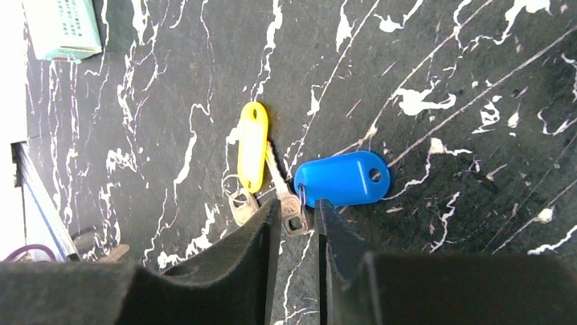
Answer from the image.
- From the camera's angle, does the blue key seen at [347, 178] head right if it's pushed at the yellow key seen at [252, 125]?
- no
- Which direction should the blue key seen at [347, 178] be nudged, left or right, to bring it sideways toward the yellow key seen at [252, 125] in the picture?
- left
